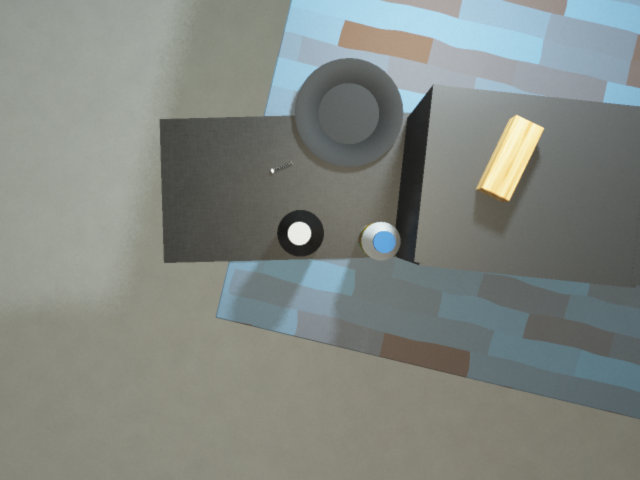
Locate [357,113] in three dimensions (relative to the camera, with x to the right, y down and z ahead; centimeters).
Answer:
(5.9, -19.9, 102.6)

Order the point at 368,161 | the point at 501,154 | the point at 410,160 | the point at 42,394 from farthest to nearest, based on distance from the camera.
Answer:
the point at 42,394 → the point at 368,161 → the point at 410,160 → the point at 501,154

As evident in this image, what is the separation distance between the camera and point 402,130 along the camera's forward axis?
1.031 m

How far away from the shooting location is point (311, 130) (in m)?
1.020

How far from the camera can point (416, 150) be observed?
88.0 centimetres

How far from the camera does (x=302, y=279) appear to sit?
1.037 meters

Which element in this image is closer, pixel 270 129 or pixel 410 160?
pixel 410 160

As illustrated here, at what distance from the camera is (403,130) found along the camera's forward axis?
3.382 ft

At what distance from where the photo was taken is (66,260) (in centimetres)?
197.0

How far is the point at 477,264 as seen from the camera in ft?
2.607

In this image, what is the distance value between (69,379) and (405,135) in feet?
4.681

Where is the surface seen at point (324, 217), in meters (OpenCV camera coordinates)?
(0.007, -0.036, 1.033)

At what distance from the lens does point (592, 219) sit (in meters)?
0.794

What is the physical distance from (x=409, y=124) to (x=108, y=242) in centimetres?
126.0

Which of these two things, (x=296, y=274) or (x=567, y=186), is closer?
(x=567, y=186)

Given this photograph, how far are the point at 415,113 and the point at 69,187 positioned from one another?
1364mm

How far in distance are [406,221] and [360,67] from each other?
273 millimetres
